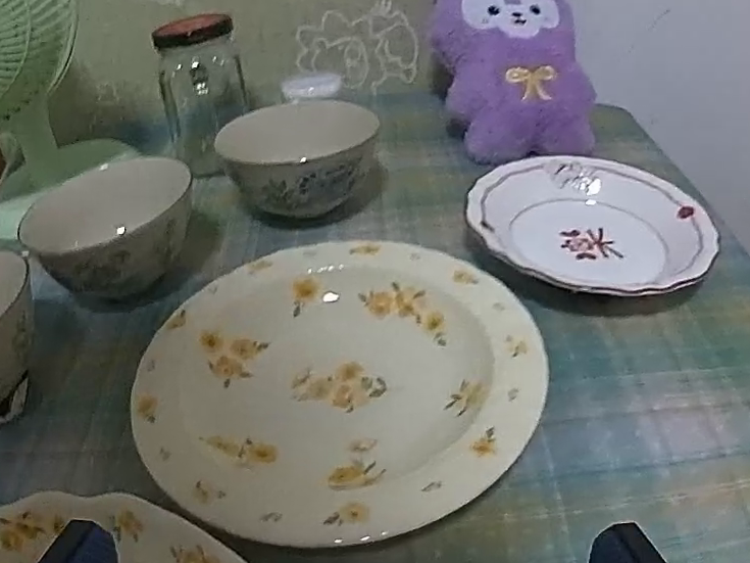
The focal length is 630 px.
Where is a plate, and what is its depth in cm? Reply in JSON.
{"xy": [342, 389], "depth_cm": 32.7}
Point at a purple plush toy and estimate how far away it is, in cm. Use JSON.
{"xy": [522, 95], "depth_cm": 48.0}
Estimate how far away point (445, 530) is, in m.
0.266
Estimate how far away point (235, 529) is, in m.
0.239
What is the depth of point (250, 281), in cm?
35.9
